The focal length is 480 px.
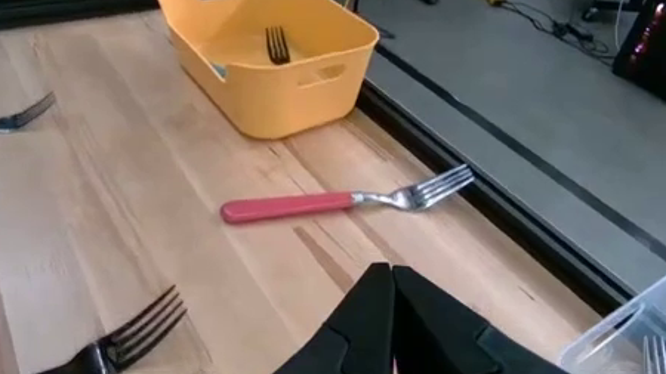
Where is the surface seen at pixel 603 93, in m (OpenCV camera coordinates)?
(1.400, -0.483, 2.442)

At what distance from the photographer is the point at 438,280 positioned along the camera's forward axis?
0.326m

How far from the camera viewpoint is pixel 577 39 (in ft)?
9.573

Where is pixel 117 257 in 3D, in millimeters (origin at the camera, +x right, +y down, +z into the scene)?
(-141, 47, 317)

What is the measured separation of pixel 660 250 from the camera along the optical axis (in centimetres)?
160.2

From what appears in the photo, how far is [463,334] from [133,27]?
23.36 inches

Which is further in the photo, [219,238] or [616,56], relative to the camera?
[616,56]

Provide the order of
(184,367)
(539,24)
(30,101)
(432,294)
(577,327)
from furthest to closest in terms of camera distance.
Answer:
1. (539,24)
2. (30,101)
3. (577,327)
4. (184,367)
5. (432,294)

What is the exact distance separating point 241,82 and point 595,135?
216.2 centimetres

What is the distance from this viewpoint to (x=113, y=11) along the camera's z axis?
1.915 ft

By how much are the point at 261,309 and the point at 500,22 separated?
3.133 metres

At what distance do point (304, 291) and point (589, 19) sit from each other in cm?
349.5

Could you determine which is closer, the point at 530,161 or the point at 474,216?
the point at 474,216

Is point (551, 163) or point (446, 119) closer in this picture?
point (551, 163)

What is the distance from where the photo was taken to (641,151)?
6.776ft

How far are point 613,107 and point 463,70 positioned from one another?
760mm

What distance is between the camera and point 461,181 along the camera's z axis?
38.1 cm

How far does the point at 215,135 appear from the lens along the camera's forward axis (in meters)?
0.426

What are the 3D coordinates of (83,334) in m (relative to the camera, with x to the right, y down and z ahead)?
(-0.142, 0.084, 0.275)

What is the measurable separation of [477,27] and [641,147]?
1.252 m

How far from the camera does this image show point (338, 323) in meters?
0.074

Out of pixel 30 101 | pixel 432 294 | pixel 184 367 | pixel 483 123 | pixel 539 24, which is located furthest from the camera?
pixel 539 24

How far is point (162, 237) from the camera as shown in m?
0.334
